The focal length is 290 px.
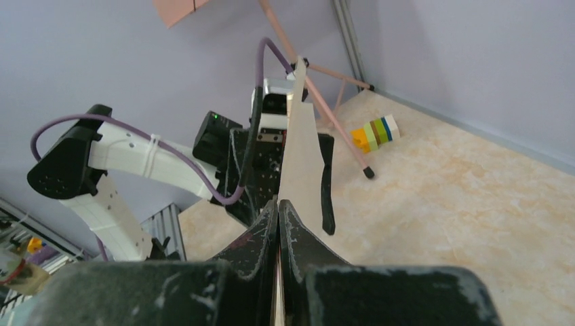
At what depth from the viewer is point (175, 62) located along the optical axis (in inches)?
28.73

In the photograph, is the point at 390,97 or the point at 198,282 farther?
the point at 390,97

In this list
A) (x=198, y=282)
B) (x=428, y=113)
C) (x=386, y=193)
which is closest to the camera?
(x=198, y=282)

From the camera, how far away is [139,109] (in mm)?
747

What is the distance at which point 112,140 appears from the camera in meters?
0.393

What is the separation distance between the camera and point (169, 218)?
86.8 centimetres

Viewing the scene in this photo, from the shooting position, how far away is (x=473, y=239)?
1.595 ft

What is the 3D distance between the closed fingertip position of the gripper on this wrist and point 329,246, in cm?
47.1

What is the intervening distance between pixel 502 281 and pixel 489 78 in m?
0.377

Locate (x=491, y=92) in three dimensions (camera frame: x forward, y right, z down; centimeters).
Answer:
(58.2, 41.0, -14.6)

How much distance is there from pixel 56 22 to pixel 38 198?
44.1cm

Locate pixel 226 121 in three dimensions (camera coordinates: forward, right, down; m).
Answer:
(0.415, -0.087, -0.062)

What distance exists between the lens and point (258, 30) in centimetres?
77.5

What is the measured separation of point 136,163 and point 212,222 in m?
0.402

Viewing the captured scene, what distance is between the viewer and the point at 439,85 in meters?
0.698

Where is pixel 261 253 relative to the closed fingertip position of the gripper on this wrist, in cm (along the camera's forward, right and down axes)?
(-6.8, -0.3, 0.4)

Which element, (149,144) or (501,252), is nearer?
(149,144)

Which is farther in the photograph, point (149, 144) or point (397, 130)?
point (397, 130)

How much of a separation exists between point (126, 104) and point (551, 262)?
896 mm

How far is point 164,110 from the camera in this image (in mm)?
773

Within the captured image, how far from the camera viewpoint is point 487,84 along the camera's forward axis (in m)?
0.580

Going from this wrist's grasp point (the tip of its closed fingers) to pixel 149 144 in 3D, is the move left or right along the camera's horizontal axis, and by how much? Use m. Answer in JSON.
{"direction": "left", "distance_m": 0.192}

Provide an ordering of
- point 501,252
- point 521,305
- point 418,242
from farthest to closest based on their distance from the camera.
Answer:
point 418,242 > point 501,252 > point 521,305

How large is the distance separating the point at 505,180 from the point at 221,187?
0.511 metres

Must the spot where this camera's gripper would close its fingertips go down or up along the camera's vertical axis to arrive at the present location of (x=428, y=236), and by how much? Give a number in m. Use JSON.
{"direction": "down", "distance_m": 0.106}

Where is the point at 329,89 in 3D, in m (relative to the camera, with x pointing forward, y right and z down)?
(0.957, 0.135, -0.247)

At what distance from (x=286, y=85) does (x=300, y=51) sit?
58.7 cm
